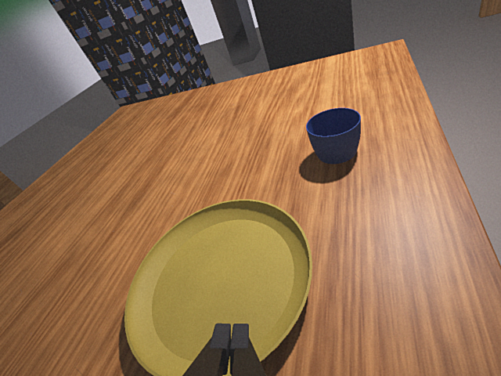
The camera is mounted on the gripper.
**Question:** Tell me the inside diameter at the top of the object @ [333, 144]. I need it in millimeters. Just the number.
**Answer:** 66

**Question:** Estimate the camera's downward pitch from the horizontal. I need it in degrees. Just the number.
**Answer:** 38

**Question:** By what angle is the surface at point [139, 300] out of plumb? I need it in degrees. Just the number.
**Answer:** 52

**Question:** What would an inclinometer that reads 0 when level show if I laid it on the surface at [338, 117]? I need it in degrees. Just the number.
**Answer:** 86

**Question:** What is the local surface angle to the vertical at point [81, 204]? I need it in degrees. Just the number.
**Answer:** 90

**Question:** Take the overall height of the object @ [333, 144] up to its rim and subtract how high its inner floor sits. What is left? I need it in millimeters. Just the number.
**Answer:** 45

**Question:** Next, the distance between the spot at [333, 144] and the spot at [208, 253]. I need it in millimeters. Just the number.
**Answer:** 200

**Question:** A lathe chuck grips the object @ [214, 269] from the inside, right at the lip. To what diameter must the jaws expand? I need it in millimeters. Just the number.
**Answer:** 192

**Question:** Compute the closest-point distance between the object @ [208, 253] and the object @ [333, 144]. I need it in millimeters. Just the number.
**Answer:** 101

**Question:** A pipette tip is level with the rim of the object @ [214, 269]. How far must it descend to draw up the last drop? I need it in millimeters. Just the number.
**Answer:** 16

